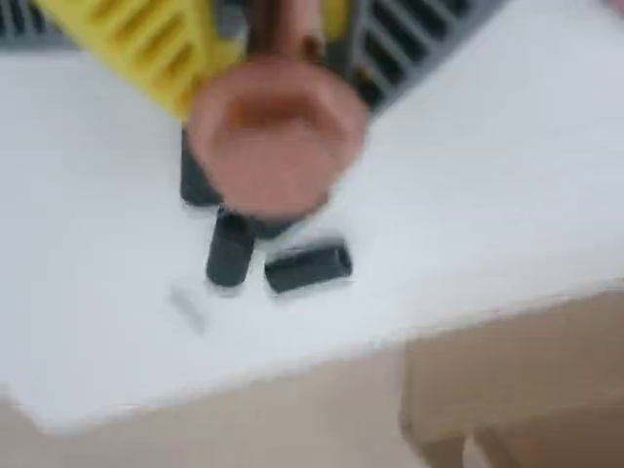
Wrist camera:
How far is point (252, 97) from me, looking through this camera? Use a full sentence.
The distance between the lens and point (252, 97) is 7.1cm.
